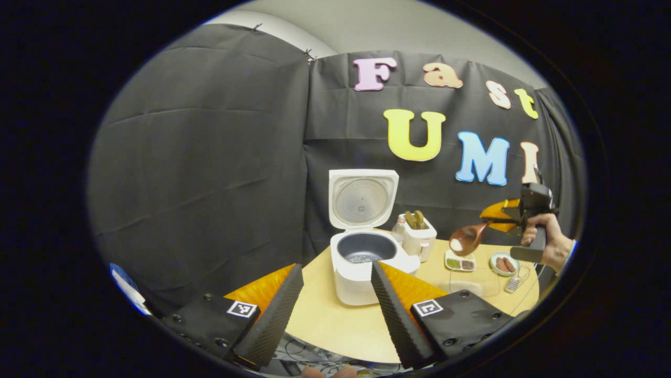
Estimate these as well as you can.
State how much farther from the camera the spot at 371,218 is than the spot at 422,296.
Approximately 57.3 cm.

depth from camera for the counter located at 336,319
Approximately 36.2 cm.

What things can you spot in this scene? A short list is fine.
Rice cooker, table, ladle, small dishes, colourful letters, black curtain, grippers

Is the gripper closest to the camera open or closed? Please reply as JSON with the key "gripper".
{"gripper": "open"}

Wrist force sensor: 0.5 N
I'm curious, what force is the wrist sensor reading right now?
The wrist force sensor is reading 0.5 N.

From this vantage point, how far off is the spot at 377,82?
Approximately 82.5 cm.

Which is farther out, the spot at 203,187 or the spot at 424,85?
The spot at 424,85.

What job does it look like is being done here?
It looks like someone is using hand-held grippers to prepare or serve food with a rice cooker.

